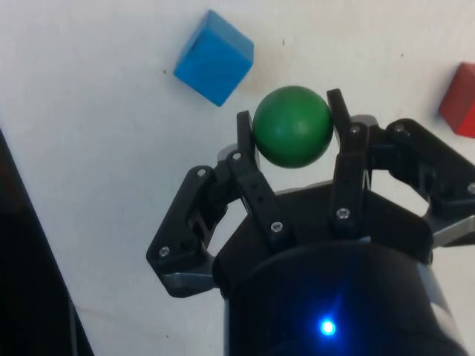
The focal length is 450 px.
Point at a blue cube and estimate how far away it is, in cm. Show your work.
Pixel: (217, 57)
Edge pixels: (194, 88), (236, 30)
Span in the image = sqrt((236 - 194)^2 + (88 - 30)^2) = 72 px
Real span: about 6.4 cm
Distance = focal length * real span / span in the image = 450 * 6.4 / 72 = 40.0 cm
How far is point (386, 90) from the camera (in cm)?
43.1
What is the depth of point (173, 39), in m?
0.411
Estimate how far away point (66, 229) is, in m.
0.551
